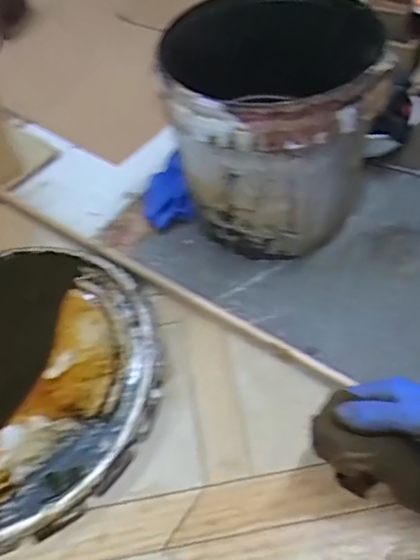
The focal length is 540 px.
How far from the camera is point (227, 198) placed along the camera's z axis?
503 mm

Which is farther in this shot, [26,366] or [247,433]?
[26,366]

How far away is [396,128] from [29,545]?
538 mm

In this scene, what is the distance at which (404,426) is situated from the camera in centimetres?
36.6

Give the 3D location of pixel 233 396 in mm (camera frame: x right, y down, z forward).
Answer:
(21, 104, 484)

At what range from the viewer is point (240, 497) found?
1.404 ft

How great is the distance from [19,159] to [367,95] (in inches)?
17.84

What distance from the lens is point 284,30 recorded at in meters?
0.521

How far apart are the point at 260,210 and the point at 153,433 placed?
0.724ft

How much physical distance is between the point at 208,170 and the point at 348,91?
14.0cm

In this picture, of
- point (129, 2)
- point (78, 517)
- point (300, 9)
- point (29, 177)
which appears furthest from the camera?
point (129, 2)

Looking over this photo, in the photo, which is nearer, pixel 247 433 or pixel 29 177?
pixel 247 433

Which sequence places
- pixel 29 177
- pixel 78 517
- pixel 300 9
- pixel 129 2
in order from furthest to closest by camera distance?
pixel 129 2 → pixel 29 177 → pixel 300 9 → pixel 78 517

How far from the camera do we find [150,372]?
473mm

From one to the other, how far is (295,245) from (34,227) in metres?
0.301

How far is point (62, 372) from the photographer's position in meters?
0.490

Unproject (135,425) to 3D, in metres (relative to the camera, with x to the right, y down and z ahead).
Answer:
(-0.061, 0.119, 0.444)

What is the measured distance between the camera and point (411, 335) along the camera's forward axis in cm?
49.8

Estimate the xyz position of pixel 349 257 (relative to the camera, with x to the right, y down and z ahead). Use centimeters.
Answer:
(14.4, -2.3, 55.6)

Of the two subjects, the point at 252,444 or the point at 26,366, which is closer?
the point at 252,444

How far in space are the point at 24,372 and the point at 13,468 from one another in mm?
282

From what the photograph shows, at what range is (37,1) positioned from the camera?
47.82 inches

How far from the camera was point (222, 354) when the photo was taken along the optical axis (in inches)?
20.09
